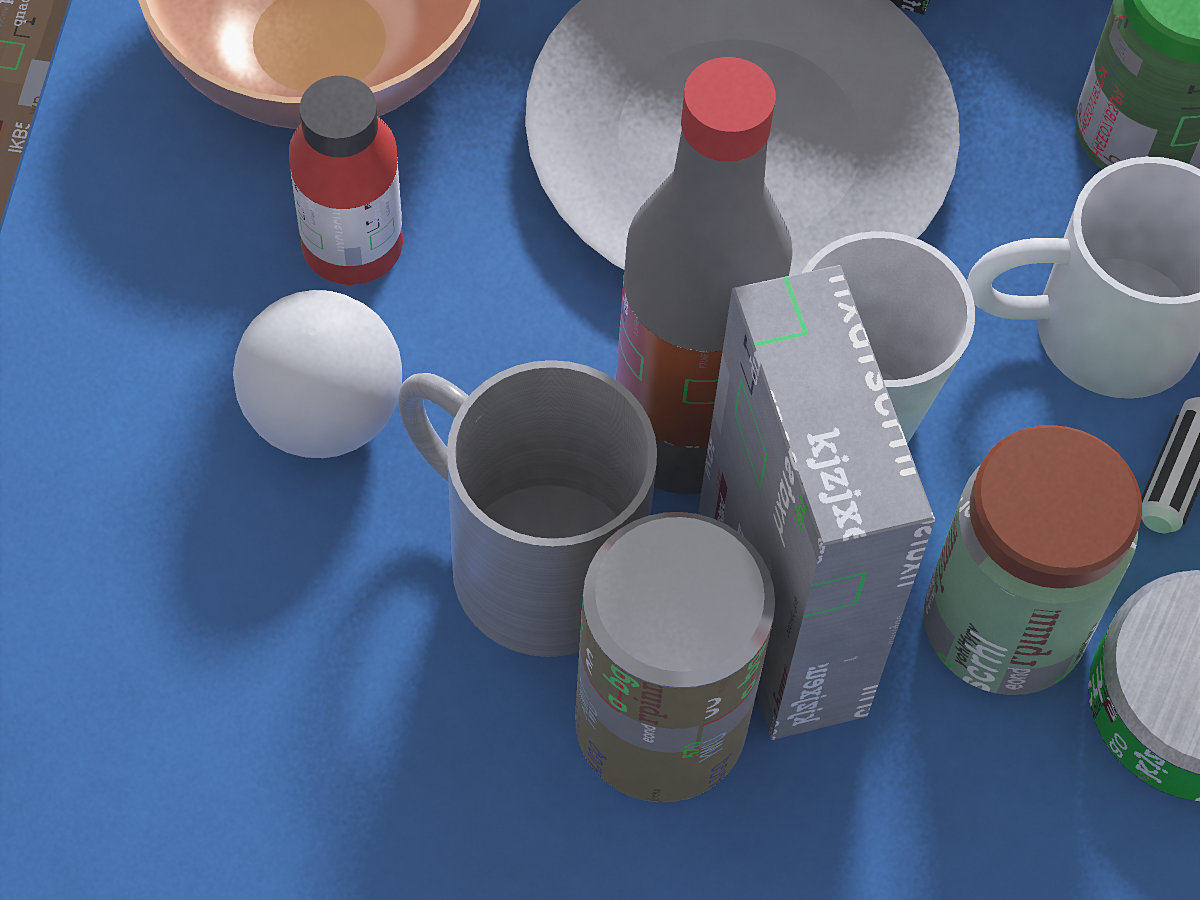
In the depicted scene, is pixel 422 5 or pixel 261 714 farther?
pixel 422 5

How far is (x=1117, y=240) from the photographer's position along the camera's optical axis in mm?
1039

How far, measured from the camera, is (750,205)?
84.4cm

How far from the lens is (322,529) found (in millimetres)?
985

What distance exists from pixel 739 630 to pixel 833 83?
1.124 ft

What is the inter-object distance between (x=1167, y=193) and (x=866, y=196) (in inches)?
5.06

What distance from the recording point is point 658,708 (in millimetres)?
849

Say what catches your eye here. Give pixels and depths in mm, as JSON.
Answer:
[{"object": "mug", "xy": [1098, 312], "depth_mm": 980}, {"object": "bottle", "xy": [346, 183], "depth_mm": 976}]

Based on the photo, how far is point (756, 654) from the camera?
83.8 cm

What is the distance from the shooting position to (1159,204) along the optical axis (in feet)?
3.323

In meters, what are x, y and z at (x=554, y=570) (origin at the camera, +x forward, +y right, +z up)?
(0.892, -0.016, -0.044)

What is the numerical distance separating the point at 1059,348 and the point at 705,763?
0.247 m

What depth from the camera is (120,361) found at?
1.018 meters

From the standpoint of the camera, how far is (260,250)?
1045 mm

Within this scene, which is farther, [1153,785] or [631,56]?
[631,56]

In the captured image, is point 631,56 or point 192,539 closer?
point 192,539

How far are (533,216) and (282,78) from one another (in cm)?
13.0

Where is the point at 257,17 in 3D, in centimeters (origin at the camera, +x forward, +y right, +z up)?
(109.7, -15.2, 19.2)
